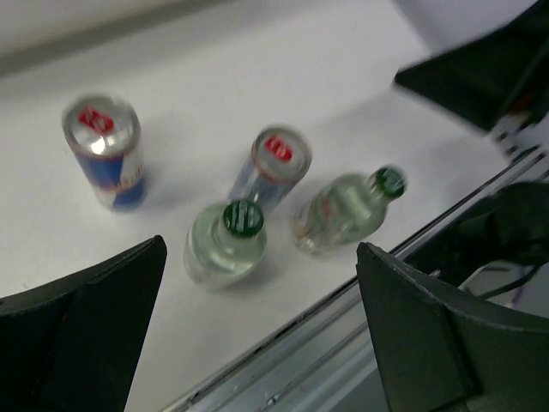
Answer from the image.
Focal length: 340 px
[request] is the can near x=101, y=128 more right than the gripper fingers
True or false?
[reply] False
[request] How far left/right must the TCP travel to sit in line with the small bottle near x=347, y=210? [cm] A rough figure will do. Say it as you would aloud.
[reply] Seven centimetres to the right
